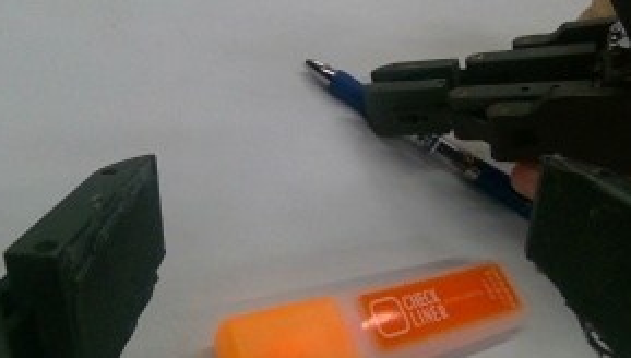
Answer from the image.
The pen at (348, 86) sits 8.9 in from the camera.
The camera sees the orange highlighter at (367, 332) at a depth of 5.6 in.
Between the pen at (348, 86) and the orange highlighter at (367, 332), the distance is 4.8 in.
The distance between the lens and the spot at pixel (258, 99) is 8.4 in.
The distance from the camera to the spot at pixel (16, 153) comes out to 6.2 in.
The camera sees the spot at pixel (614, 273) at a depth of 3.1 in.
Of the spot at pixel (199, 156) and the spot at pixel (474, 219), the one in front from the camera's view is the spot at pixel (199, 156).
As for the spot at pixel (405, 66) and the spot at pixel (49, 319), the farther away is the spot at pixel (405, 66).
